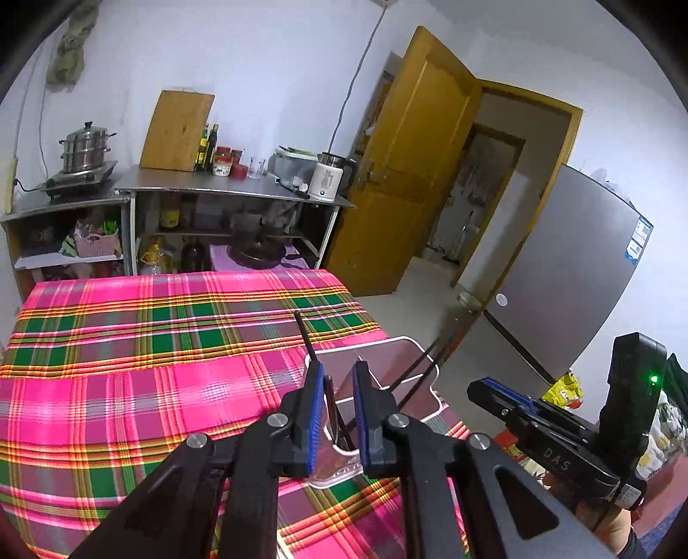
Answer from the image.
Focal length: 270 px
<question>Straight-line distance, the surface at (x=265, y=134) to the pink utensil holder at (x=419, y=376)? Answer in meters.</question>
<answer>1.532 m.</answer>
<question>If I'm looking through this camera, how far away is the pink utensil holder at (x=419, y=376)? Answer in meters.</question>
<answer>0.291 m.</answer>
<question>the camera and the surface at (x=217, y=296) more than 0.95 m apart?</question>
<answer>No.</answer>
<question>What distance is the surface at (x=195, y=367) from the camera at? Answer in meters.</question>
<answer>0.326 m.</answer>
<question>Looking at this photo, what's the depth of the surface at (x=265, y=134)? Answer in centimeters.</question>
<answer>126.8 cm.</answer>
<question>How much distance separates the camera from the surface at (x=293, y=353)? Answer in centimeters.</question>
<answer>41.9 cm.</answer>
